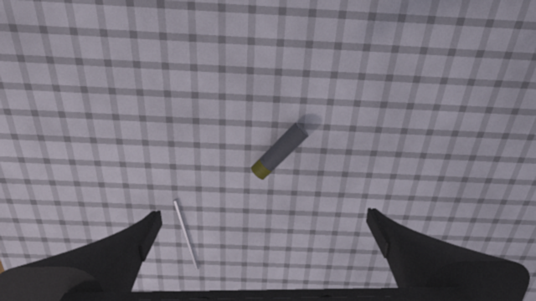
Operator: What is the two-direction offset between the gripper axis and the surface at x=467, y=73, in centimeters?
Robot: right: 14.5 centimeters, up: 4.6 centimeters
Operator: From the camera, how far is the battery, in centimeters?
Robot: approx. 24.1 centimeters
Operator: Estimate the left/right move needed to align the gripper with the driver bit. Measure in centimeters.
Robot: left: 6.8 centimeters
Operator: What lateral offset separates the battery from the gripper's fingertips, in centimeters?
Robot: right: 1.2 centimeters
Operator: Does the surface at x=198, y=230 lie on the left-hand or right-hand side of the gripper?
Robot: left
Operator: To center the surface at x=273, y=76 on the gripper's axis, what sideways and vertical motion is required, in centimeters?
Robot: right: 0.7 centimeters, up: 4.4 centimeters
